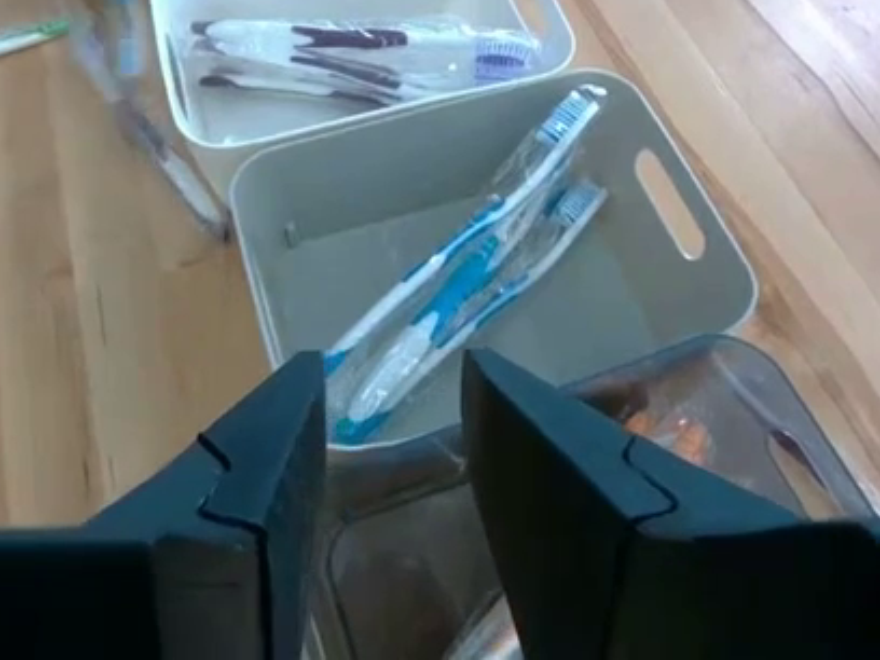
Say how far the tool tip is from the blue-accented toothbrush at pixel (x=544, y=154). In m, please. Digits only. 0.235
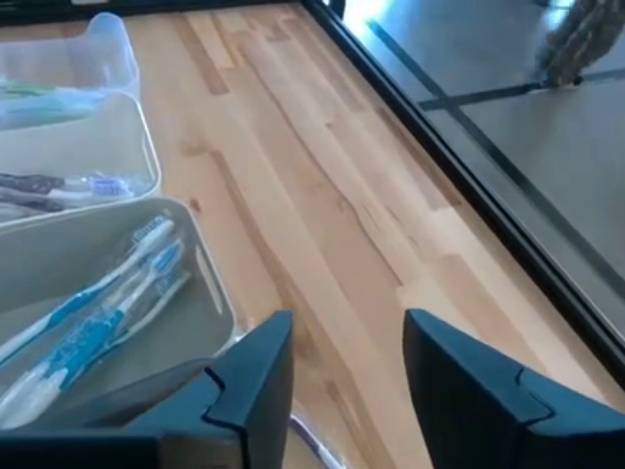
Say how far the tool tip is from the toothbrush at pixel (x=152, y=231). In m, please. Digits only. 0.262
